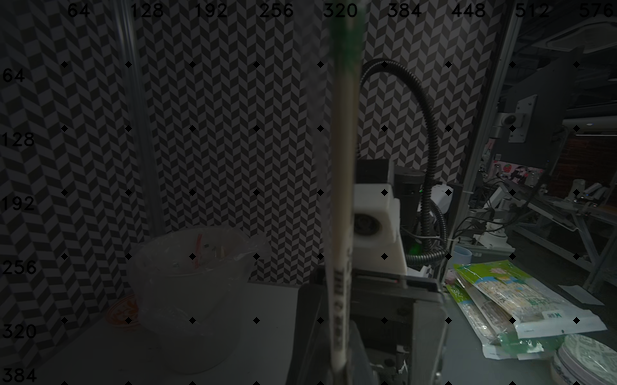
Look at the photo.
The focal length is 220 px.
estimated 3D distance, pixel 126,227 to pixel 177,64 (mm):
443
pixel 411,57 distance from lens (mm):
582
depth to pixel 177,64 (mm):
572
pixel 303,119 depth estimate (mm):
619
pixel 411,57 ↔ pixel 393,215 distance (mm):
632
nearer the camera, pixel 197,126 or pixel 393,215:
pixel 393,215
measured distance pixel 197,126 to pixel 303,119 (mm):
307
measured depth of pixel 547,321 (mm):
542
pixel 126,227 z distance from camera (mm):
605
